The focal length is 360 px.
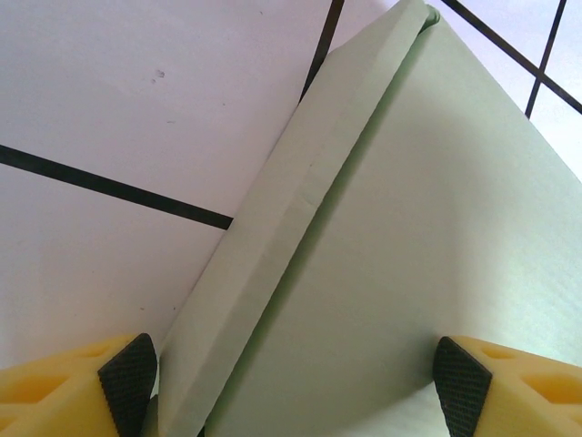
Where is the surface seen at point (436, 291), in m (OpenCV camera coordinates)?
(0.037, 0.018, 0.089)

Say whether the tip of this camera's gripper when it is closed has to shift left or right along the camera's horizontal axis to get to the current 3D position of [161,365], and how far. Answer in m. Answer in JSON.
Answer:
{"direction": "left", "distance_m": 0.035}

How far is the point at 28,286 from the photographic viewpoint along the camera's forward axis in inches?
3.40

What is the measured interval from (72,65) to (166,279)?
0.191 ft

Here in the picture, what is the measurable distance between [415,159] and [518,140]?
37 mm

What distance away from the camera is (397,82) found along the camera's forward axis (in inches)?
2.99

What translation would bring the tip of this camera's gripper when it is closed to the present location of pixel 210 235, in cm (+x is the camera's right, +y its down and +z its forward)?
(-2.4, -3.0, 1.0)

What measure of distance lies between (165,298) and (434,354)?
7.4 cm

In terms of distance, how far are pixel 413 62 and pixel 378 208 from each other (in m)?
0.032

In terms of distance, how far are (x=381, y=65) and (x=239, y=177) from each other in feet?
0.164

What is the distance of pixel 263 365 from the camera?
0.236 feet

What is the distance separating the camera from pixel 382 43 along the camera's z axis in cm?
7.4

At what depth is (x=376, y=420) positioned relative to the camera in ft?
0.283

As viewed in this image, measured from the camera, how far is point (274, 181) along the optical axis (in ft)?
0.288

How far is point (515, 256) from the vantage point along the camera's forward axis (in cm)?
10.0

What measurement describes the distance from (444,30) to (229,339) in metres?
0.080

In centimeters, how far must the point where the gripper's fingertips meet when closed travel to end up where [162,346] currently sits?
3.8

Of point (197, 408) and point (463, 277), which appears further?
point (463, 277)

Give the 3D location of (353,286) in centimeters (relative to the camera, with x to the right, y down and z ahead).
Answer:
(1.4, 1.4, 7.8)

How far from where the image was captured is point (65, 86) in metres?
0.085

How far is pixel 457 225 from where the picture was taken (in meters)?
0.089

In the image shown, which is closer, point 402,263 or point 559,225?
point 402,263

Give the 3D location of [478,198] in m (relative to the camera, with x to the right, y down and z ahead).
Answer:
(0.048, -0.006, 0.091)

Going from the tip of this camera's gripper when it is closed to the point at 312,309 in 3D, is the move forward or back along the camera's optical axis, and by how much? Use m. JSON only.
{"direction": "back", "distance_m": 0.019}
